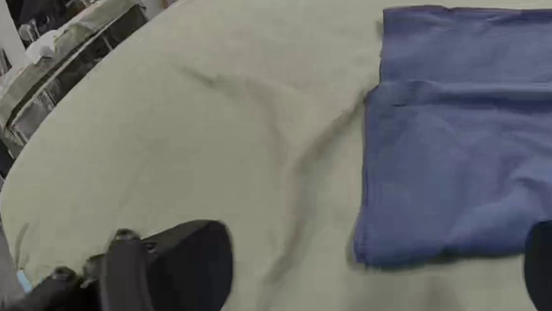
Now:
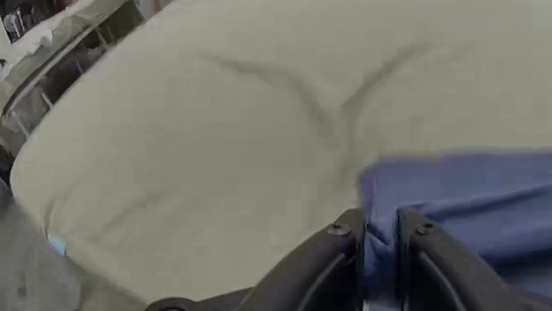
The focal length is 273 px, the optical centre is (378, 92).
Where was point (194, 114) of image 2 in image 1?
[153, 142]
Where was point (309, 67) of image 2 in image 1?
[292, 79]
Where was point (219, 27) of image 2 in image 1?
[205, 31]
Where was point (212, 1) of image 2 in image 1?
[207, 2]
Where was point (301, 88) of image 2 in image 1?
[277, 110]
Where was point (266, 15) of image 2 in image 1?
[257, 14]
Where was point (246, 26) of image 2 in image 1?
[232, 28]
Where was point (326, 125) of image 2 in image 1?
[302, 169]
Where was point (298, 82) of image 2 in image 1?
[275, 101]
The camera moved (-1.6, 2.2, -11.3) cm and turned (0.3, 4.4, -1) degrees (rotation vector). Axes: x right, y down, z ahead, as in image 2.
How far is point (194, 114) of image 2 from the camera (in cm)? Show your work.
In image 1: (153, 142)
Lens distortion: too large to triangulate
Estimated depth ≈ 33.3 cm
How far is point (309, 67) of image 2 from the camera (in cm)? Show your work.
In image 1: (292, 79)
Lens distortion: small
With the camera's turn undone = (292, 79) rotated by (-0.3, -4.4, 1) degrees = (269, 78)
Shift in x = 269 - 309 = -40 px
Pixels from centre = 269 - 378 = -109 px
Depth = (focal length · move right - pixels from centre · move ahead) / shift = (273 · (-1.6) - (-109) · (-11.3)) / (-40) = (-436.8 - 1231.7) / (-40) = -1668.5 / (-40) = 41.7 cm
